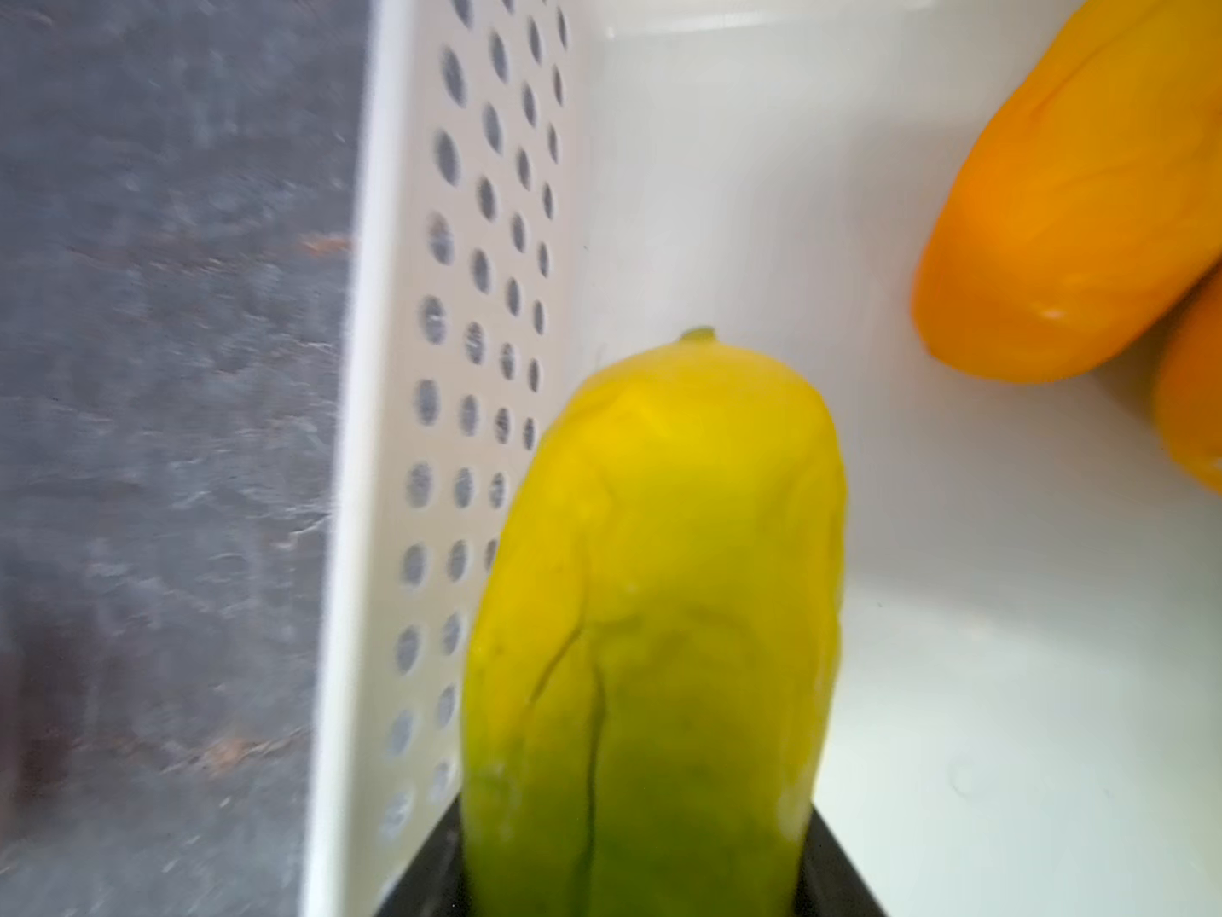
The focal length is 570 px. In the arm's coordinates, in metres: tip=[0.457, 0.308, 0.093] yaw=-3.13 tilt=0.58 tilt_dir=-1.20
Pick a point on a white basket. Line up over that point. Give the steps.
White basket: pixel (1086, 616)
Going straight down, the gripper lands at: (624, 825)
Error right in the image: about 0.099 m
Error up in the image: about 0.028 m
Image right, in the arm's axes = (cos(yaw), sin(yaw)) = (cos(-3.13), sin(-3.13)) = (-1.000, -0.012)
Image up, in the arm's axes = (-sin(yaw), cos(yaw)) = (0.012, -1.000)
Move = error right * image right + error up * image up = 0.099 * (-1.000, -0.012) + 0.028 * (0.012, -1.000) = (-0.099, -0.029) m
Goal = tip + move = (0.457, 0.308) + (-0.099, -0.029) = (0.358, 0.279) m
Distance to move = sqrt((-0.099)^2 + (-0.029)^2) = 0.103 m
Lined up before moving (within 0.02 m)? 0.103 >= 0.02, so no
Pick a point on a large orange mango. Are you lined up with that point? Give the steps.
Large orange mango: pixel (1177, 108)
Going straight down, the gripper lands at: (624, 825)
Error right in the image: about 0.094 m
Error up in the image: about 0.115 m
Image right, in the arm's axes = (cos(yaw), sin(yaw)) = (cos(-3.13), sin(-3.13)) = (-1.000, -0.012)
Image up, in the arm's axes = (-sin(yaw), cos(yaw)) = (0.012, -1.000)
Move = error right * image right + error up * image up = 0.094 * (-1.000, -0.012) + 0.115 * (0.012, -1.000) = (-0.093, -0.116) m
Goal = tip + move = (0.457, 0.308) + (-0.093, -0.116) = (0.364, 0.192) m
Distance to move = sqrt((-0.093)^2 + (-0.116)^2) = 0.149 m
Lined up (within 0.02 m)? 0.149 >= 0.02, so no
